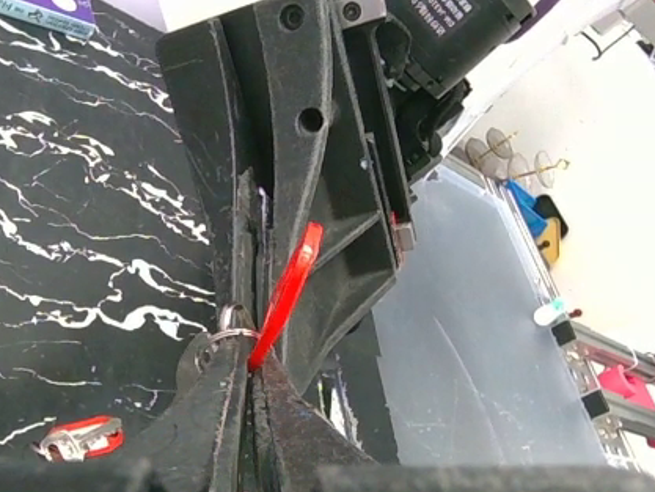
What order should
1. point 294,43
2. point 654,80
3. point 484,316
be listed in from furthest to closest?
point 654,80, point 484,316, point 294,43

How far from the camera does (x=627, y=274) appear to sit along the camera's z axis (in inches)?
95.24

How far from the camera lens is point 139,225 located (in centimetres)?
47.1

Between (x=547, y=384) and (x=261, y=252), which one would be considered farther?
(x=547, y=384)

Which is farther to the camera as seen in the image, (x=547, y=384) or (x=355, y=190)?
(x=547, y=384)

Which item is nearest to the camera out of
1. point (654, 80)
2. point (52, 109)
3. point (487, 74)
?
point (487, 74)

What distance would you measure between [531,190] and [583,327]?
195.6cm

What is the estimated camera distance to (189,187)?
0.541 metres

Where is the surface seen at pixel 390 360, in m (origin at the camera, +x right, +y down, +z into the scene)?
(0.059, 0.109, 0.592)

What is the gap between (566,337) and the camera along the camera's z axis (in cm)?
87.5

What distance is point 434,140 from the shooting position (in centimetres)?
33.8

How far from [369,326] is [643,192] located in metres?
2.193

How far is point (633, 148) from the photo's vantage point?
2526mm

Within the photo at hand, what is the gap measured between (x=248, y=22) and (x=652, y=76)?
275.2cm

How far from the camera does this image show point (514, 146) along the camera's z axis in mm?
2872

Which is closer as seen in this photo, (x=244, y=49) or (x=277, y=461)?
(x=277, y=461)

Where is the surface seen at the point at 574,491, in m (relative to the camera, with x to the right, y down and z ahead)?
(0.013, 0.013, 0.034)

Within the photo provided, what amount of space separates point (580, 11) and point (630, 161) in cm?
235.2

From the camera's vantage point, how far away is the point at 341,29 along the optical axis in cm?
20.6

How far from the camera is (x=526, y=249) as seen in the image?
1.011 m

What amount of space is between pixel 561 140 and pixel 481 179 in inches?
72.44

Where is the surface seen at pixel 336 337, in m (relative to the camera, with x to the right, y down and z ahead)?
(0.003, 0.027, 0.185)

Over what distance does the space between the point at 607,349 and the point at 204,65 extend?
2.846 feet
